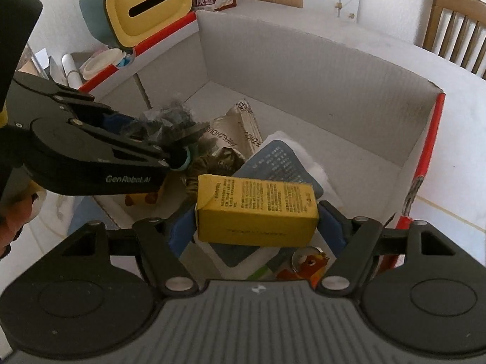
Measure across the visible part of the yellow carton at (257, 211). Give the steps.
Real size ~ 3.6 cm
Edges: (254, 246), (260, 180)
Apparent size = sqrt((260 - 254)**2 + (246 - 180)**2) = 66 px
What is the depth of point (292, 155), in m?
0.198
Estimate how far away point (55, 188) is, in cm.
8.9
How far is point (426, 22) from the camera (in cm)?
83.5
